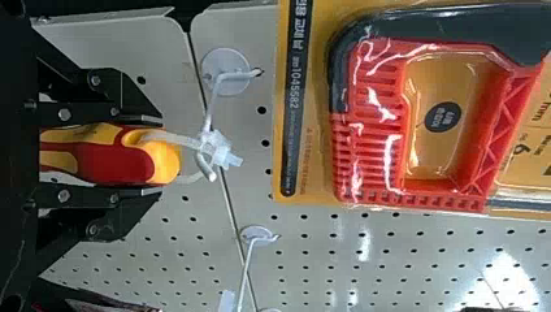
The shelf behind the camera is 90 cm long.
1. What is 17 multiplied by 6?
17 multiplied by 6 is 102.
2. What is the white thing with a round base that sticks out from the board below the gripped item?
A display hook.
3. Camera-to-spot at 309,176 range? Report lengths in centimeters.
roughly 14.2 centimeters
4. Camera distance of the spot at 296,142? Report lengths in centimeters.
roughly 13.1 centimeters
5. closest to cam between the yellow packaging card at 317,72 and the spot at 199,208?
the yellow packaging card at 317,72
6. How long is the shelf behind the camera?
90 cm.
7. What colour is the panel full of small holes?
The panel with the small holes is light grey.
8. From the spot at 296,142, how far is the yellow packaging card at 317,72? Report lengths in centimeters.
roughly 3.4 centimeters
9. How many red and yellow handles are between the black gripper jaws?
One.
